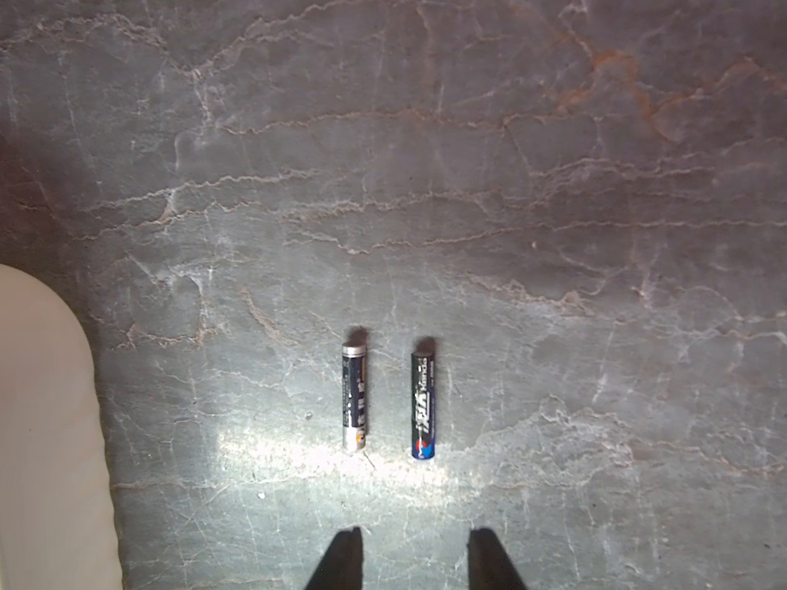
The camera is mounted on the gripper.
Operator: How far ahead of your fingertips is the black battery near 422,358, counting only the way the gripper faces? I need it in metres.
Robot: Roughly 0.082 metres.
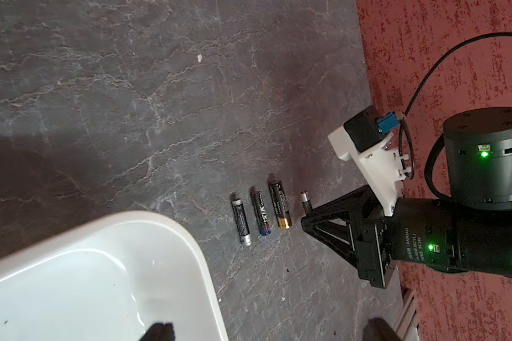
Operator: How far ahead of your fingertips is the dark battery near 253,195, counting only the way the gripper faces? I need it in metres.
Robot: Roughly 0.214 metres.
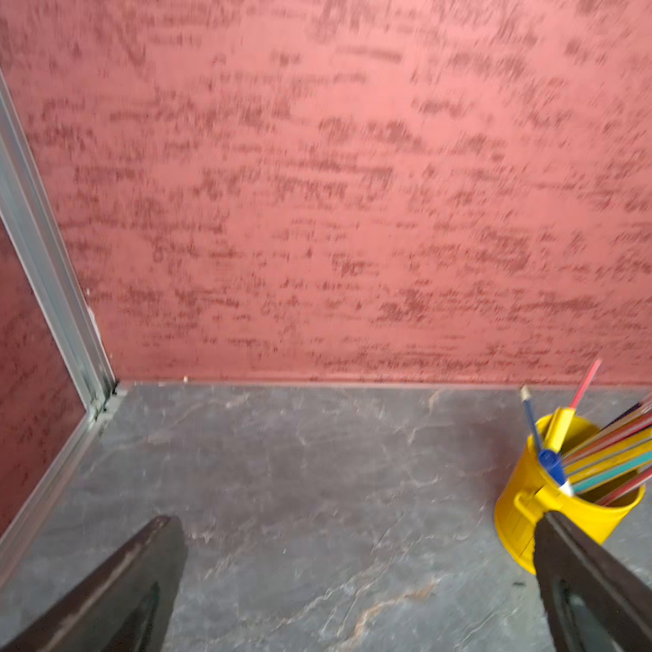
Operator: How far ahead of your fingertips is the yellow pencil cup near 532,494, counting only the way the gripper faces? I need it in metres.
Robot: Roughly 0.158 metres.
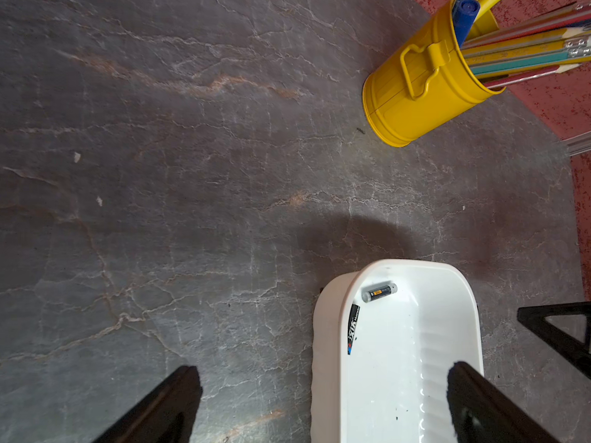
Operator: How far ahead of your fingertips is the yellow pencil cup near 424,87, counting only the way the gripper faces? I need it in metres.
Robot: Roughly 0.203 metres.
